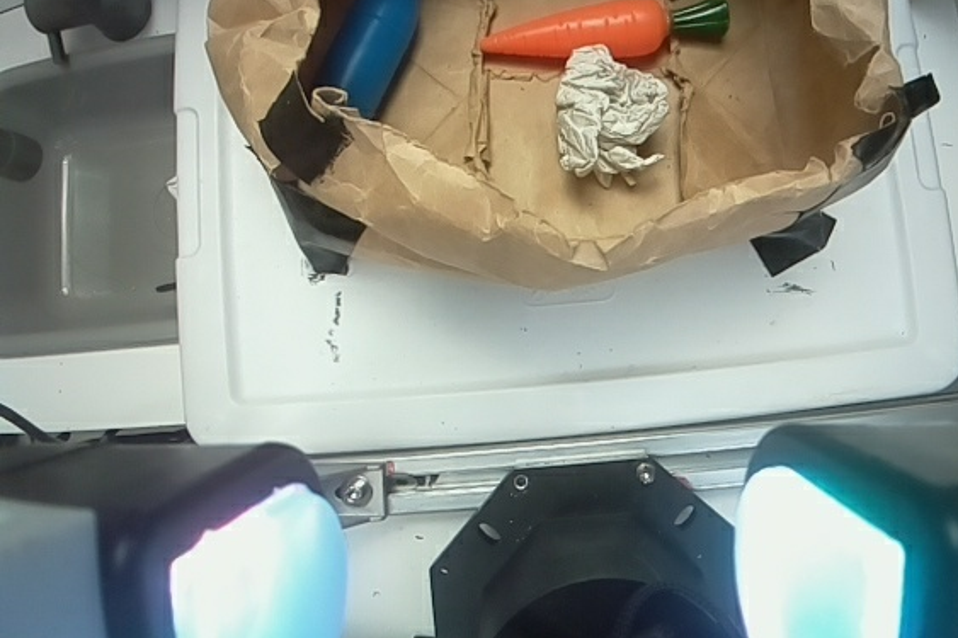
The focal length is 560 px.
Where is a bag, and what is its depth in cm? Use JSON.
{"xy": [513, 228], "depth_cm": 16.3}
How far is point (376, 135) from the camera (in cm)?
17.1
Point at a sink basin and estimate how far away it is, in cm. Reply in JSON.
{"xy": [77, 205], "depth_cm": 32.3}
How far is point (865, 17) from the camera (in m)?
0.19
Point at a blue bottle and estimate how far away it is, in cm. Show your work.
Pixel: (376, 26)
Edges: (354, 3), (416, 35)
Size in the image = sqrt((416 - 354)**2 + (35 - 3)**2) = 70 px
Real size ~ 3.4 cm
Distance = focal length * real size / size in the image = 560 * 3.4 / 70 = 27.2 cm
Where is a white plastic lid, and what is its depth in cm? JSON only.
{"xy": [562, 332], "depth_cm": 28.7}
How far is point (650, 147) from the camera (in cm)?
29.2
